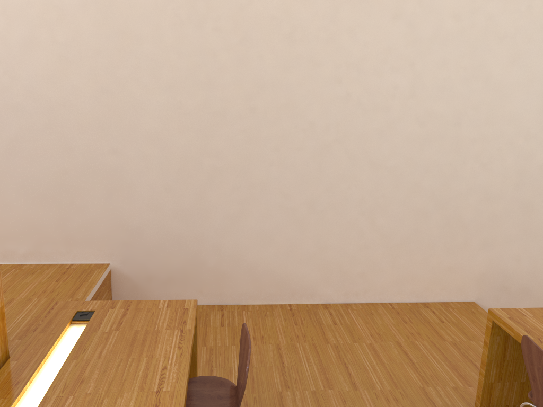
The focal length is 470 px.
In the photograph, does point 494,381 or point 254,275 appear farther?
point 254,275

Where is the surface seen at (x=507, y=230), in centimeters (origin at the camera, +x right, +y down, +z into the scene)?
(206, 24, 410)

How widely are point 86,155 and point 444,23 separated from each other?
296 cm

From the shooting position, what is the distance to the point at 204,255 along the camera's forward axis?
12.7 feet

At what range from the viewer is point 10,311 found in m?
2.91

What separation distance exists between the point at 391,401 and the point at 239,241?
1.70m

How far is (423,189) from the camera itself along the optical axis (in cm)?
394

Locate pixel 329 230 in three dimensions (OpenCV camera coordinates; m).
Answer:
(0.49, 0.23, 3.94)

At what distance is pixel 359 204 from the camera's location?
3.92m

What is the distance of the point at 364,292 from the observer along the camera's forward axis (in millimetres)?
4096

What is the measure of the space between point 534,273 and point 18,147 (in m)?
4.45

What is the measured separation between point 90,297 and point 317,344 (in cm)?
163

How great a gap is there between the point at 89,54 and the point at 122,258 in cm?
159

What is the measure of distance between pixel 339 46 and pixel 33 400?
120 inches

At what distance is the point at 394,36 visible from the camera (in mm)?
3645

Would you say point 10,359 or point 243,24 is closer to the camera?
point 10,359

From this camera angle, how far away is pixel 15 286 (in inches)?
129

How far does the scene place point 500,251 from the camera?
4.14 meters

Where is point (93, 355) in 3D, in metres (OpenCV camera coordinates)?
(-0.77, 0.66, 2.03)

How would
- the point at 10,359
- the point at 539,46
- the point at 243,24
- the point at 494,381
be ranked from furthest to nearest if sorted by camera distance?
1. the point at 539,46
2. the point at 243,24
3. the point at 494,381
4. the point at 10,359

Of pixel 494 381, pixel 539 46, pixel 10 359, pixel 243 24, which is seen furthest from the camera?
pixel 539 46

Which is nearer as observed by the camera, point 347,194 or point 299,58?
point 299,58

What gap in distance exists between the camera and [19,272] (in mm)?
3549
